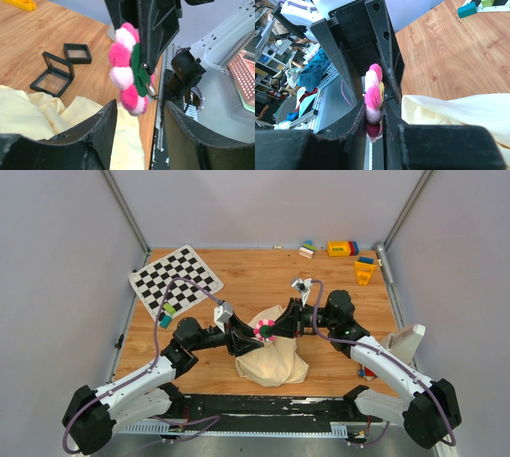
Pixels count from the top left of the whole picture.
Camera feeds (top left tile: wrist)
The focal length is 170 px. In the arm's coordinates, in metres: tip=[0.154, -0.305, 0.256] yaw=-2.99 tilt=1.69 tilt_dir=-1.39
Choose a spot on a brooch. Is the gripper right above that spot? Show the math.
Brooch: at (128, 72)
Spot straight below the gripper: (140, 103)
Error right in the image: about -0.022 m
Error up in the image: about -0.014 m (measured parallel to the ground, though from here the point appears above the landing spot)
Image right, in the arm's axes = (cos(yaw), sin(yaw)) = (cos(-2.99), sin(-2.99)) = (-0.989, -0.151)
Image up, in the arm's axes = (-sin(yaw), cos(yaw)) = (0.151, -0.989)
Move = error right * image right + error up * image up = -0.022 * (-0.989, -0.151) + (-0.014) * (0.151, -0.989) = (0.020, 0.017) m
New position = tip + move = (0.154, -0.305) + (0.020, 0.017) = (0.174, -0.288) m
Distance to move = sqrt(0.020^2 + 0.017^2) = 0.026 m
Lined up (within 0.02 m)? 0.026 >= 0.02, so no
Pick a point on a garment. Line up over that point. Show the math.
Garment: at (27, 114)
Spot straight below the gripper: (140, 103)
Error right in the image: about -0.131 m
Error up in the image: about 0.053 m (measured parallel to the ground, though from here the point appears below the landing spot)
Image right, in the arm's axes = (cos(yaw), sin(yaw)) = (cos(-2.99), sin(-2.99)) = (-0.989, -0.151)
Image up, in the arm's axes = (-sin(yaw), cos(yaw)) = (0.151, -0.989)
Move = error right * image right + error up * image up = -0.131 * (-0.989, -0.151) + 0.053 * (0.151, -0.989) = (0.138, -0.033) m
New position = tip + move = (0.154, -0.305) + (0.138, -0.033) = (0.292, -0.338) m
Distance to move = sqrt(0.138^2 + (-0.033)^2) = 0.142 m
Lined up before moving (within 0.02 m)? 0.142 >= 0.02, so no
